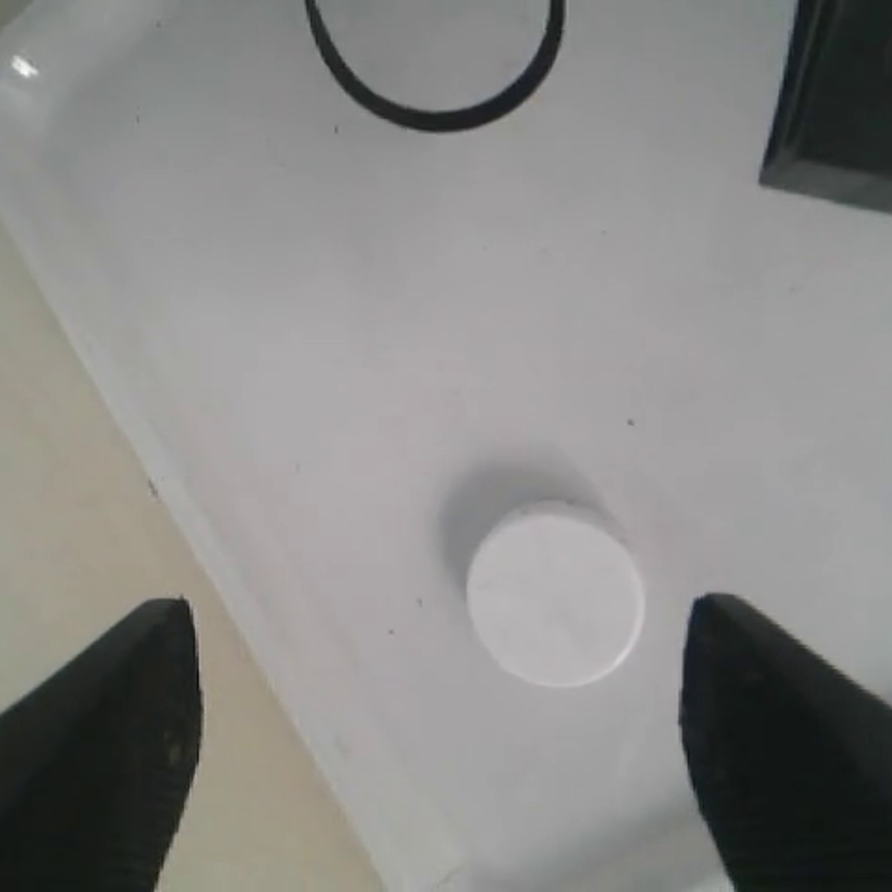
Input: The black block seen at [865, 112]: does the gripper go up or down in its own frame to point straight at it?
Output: up
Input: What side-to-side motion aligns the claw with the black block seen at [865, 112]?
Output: right by 4.9 cm
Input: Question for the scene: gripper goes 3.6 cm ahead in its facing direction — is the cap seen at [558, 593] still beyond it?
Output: yes
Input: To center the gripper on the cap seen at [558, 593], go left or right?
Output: right
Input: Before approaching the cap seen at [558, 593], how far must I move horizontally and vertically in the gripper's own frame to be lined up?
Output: right by 2.9 cm, down by 4.3 cm
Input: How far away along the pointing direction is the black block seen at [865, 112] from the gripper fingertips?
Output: about 1.3 cm
